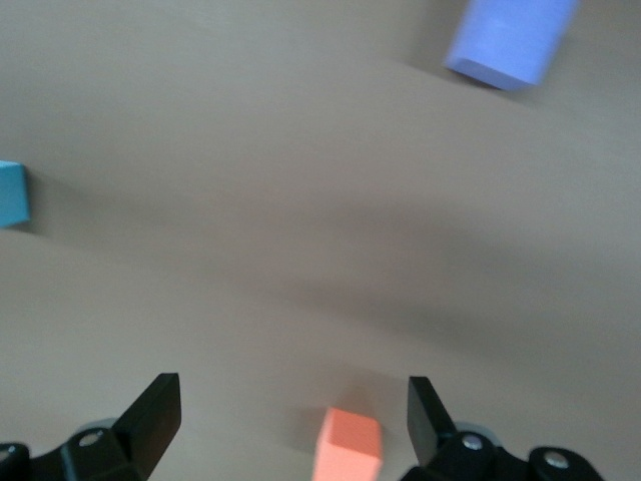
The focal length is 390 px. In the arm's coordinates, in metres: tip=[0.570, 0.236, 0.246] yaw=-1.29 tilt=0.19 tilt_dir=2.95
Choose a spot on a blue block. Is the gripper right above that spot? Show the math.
Blue block: pixel (11, 193)
Spot straight below the gripper: (330, 232)
Gap right in the image ≈ -0.333 m
Gap up in the image ≈ 0.042 m
Image right, in the arm's axes = (cos(yaw), sin(yaw)) = (cos(-1.29), sin(-1.29)) = (0.277, -0.961)
Image up, in the arm's axes = (-sin(yaw), cos(yaw)) = (0.961, 0.277)
Move = gap right * image right + gap up * image up = -0.333 * (0.277, -0.961) + 0.042 * (0.961, 0.277) = (-0.052, 0.332) m
Target = tip + move = (0.570, 0.236) + (-0.052, 0.332) = (0.518, 0.568) m
Length of the move = sqrt((-0.052)^2 + 0.332^2) = 0.336 m
Lined up (within 0.02 m)? 0.336 >= 0.02, so no
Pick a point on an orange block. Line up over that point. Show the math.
Orange block: pixel (348, 445)
Spot straight below the gripper: (330, 232)
Gap right in the image ≈ 0.021 m
Gap up in the image ≈ -0.232 m
Image right, in the arm's axes = (cos(yaw), sin(yaw)) = (cos(-1.29), sin(-1.29)) = (0.277, -0.961)
Image up, in the arm's axes = (-sin(yaw), cos(yaw)) = (0.961, 0.277)
Move = gap right * image right + gap up * image up = 0.021 * (0.277, -0.961) + (-0.232) * (0.961, 0.277) = (-0.217, -0.084) m
Target = tip + move = (0.570, 0.236) + (-0.217, -0.084) = (0.353, 0.152) m
Length of the move = sqrt((-0.217)^2 + (-0.084)^2) = 0.233 m
Lined up before moving (within 0.02 m)? 0.233 >= 0.02, so no
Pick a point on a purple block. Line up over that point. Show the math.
Purple block: pixel (513, 39)
Spot straight below the gripper: (330, 232)
Gap right in the image ≈ 0.140 m
Gap up in the image ≈ 0.166 m
Image right, in the arm's axes = (cos(yaw), sin(yaw)) = (cos(-1.29), sin(-1.29)) = (0.277, -0.961)
Image up, in the arm's axes = (-sin(yaw), cos(yaw)) = (0.961, 0.277)
Move = gap right * image right + gap up * image up = 0.140 * (0.277, -0.961) + 0.166 * (0.961, 0.277) = (0.198, -0.089) m
Target = tip + move = (0.570, 0.236) + (0.198, -0.089) = (0.768, 0.147) m
Length of the move = sqrt(0.198^2 + (-0.089)^2) = 0.217 m
Lined up before moving (within 0.02 m)? 0.217 >= 0.02, so no
